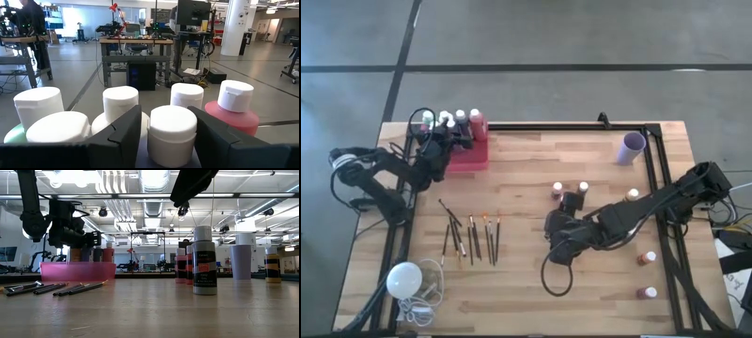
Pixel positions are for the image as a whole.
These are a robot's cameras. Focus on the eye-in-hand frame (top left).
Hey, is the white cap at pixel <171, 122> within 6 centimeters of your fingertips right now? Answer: Yes
